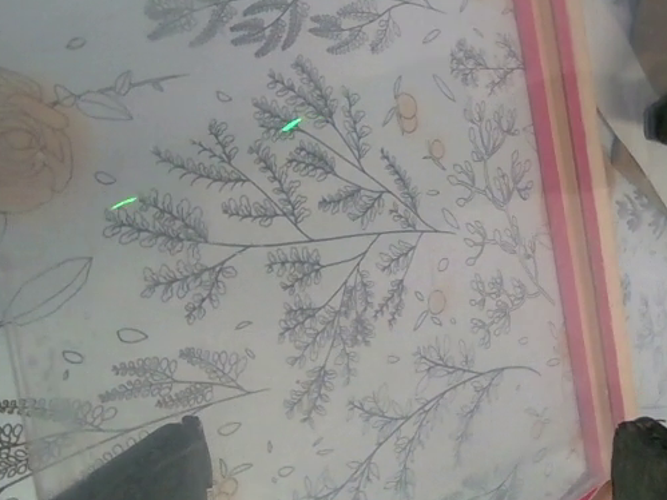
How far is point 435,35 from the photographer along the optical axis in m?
0.205

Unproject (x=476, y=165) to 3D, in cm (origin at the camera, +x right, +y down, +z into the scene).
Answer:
(5.6, -3.3, 22.0)

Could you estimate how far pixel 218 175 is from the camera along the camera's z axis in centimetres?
15.5

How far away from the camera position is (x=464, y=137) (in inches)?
8.48

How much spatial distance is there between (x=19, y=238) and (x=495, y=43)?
0.602 ft

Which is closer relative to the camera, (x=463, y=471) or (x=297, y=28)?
(x=297, y=28)

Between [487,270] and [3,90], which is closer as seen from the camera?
[3,90]

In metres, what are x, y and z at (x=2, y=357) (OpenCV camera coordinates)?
(-0.068, 0.022, 0.127)

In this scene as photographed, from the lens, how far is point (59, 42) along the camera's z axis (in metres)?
0.132

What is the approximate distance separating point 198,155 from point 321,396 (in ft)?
0.258

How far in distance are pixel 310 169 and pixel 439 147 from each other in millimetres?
58

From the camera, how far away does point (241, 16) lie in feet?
0.520

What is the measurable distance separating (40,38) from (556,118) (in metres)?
0.193

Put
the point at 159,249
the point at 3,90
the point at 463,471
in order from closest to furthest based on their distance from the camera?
the point at 3,90 → the point at 159,249 → the point at 463,471

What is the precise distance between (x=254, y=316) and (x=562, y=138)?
0.158 m

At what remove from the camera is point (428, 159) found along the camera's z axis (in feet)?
0.669

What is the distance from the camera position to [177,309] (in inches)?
5.86

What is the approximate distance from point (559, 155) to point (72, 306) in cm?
19.7

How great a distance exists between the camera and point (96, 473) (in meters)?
0.138

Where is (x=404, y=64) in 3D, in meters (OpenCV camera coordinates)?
(0.025, -0.063, 0.196)

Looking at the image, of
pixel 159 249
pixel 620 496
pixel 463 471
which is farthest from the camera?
pixel 463 471

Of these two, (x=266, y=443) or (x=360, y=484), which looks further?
(x=360, y=484)

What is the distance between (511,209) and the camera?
0.769 feet
